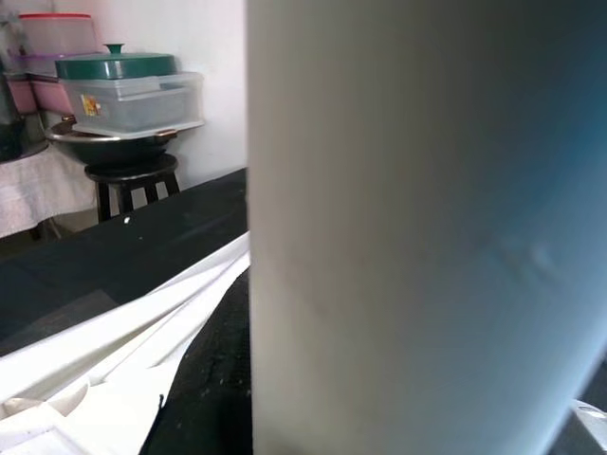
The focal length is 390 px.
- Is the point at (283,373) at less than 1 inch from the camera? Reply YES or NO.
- NO.
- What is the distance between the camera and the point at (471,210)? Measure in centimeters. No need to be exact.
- Around 5 centimeters.
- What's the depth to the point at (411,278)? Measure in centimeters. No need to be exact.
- Around 6 centimeters.
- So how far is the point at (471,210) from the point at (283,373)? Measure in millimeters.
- Around 41 millimeters.
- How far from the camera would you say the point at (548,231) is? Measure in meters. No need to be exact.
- Around 0.05 meters.
